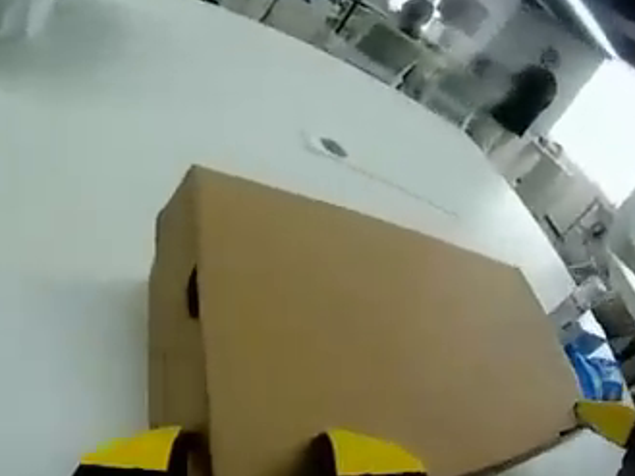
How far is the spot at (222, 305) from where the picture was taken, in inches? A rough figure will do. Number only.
5
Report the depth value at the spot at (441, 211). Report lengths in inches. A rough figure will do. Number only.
23
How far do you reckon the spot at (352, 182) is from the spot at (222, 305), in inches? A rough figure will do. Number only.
15
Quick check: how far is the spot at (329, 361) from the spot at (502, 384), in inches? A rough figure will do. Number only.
4
